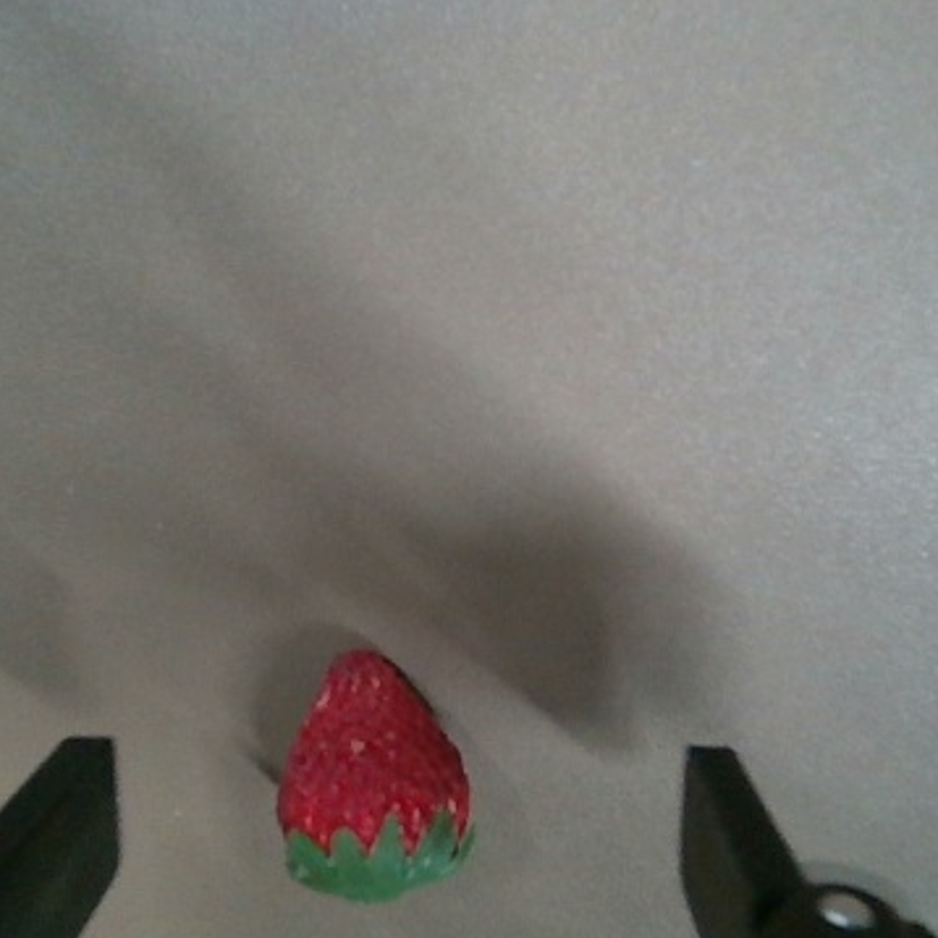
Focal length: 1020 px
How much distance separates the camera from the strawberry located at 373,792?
About 5.8 in
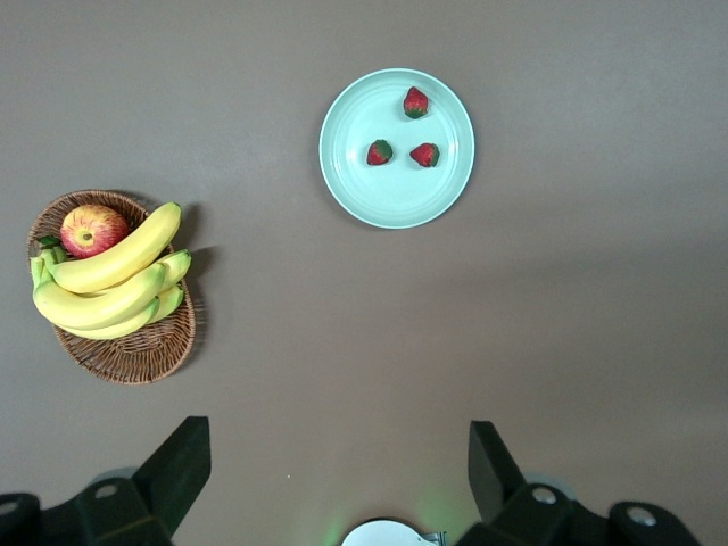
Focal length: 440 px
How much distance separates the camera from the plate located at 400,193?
About 23.3 in
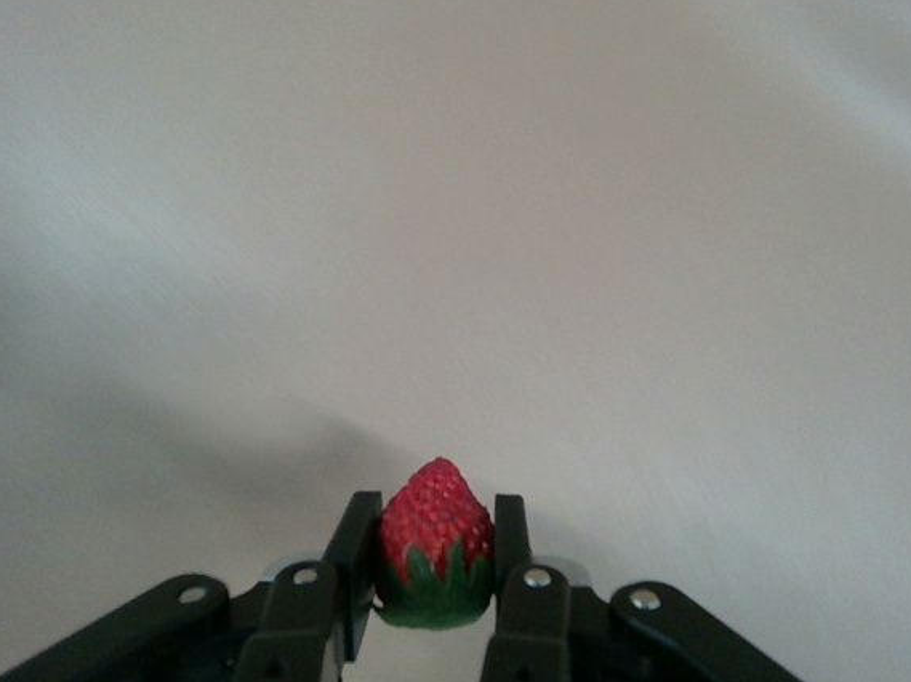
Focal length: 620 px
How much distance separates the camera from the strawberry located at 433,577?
About 5.1 in
